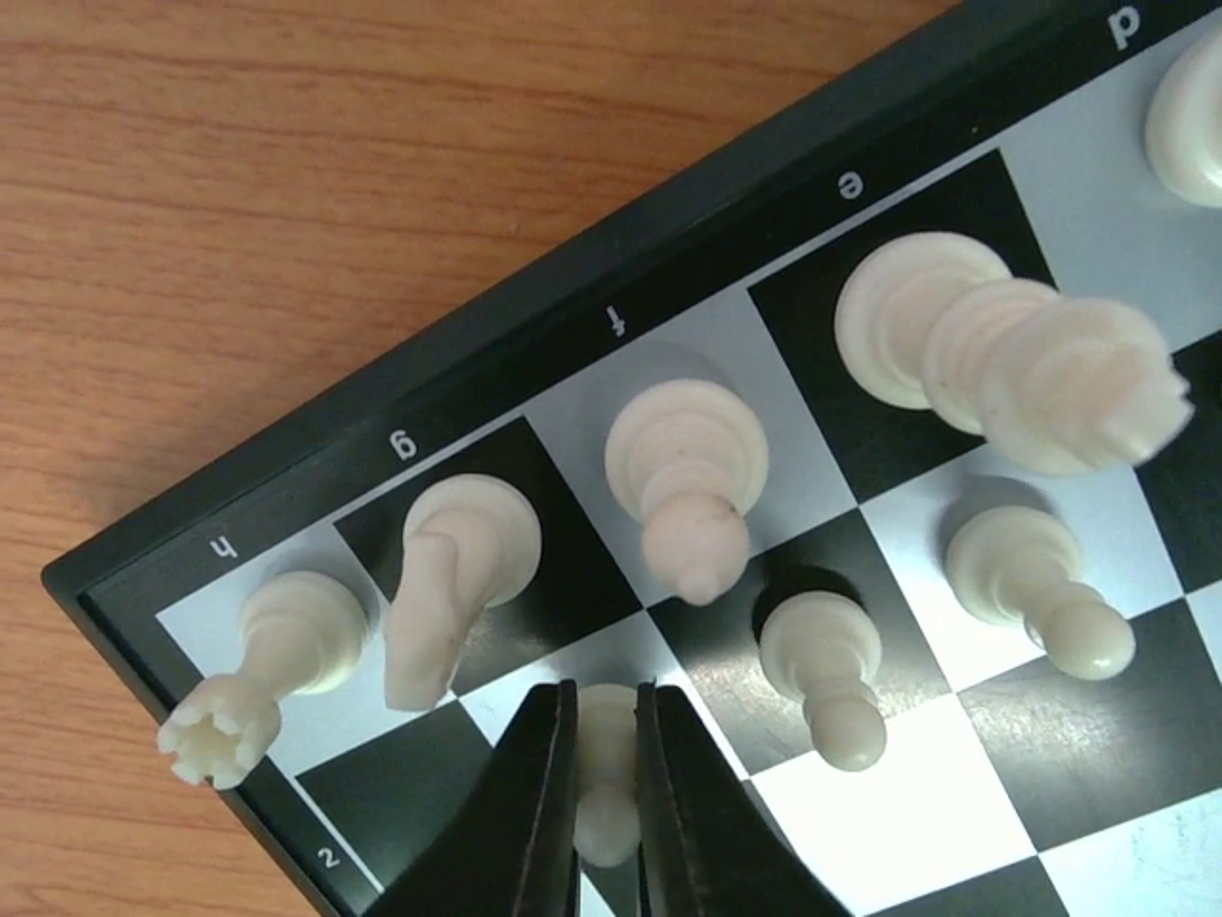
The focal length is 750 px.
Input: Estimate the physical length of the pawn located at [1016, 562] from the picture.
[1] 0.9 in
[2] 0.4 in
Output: 1
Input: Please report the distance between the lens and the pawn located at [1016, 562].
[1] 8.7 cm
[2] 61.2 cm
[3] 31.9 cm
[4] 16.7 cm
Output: 1
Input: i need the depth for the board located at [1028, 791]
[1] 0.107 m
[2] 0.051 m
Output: 1
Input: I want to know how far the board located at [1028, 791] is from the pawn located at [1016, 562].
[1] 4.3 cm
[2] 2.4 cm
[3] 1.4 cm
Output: 1
